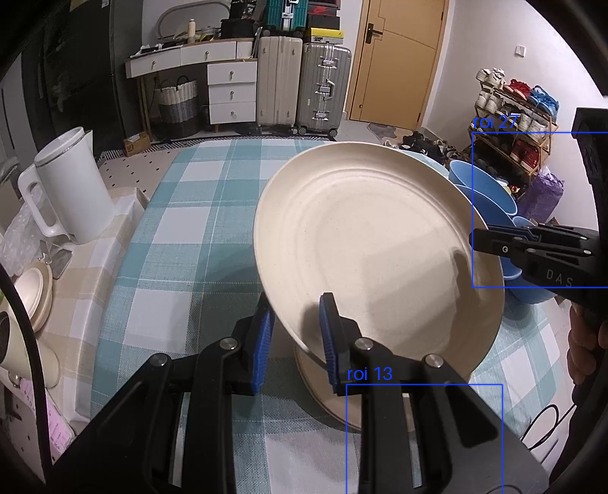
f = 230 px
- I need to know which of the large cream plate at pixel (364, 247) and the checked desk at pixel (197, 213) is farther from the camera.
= checked desk
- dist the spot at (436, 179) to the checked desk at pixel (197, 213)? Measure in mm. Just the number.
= 353
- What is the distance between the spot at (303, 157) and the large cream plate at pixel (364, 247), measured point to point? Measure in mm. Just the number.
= 81
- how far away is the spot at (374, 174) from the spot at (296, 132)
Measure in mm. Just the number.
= 2019
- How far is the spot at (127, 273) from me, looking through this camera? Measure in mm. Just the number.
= 269
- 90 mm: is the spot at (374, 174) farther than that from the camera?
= yes
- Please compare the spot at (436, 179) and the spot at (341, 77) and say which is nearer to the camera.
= spot at (436, 179)
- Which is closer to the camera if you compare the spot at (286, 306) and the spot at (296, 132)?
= spot at (286, 306)
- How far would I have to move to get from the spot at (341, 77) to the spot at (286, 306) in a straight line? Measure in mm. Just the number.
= 2066
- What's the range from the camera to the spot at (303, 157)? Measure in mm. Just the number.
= 168
